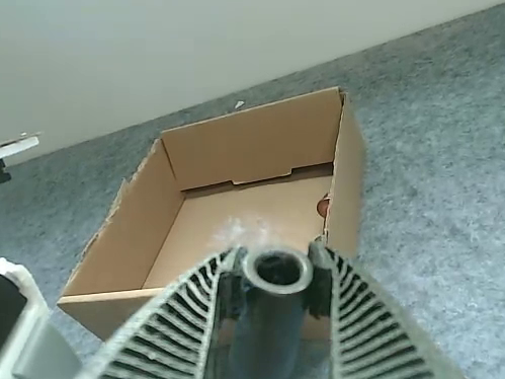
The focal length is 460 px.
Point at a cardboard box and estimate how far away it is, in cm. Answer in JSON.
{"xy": [243, 177], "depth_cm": 34.6}
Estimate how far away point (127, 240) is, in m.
0.30
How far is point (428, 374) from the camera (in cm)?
8.1
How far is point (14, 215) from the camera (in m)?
0.48
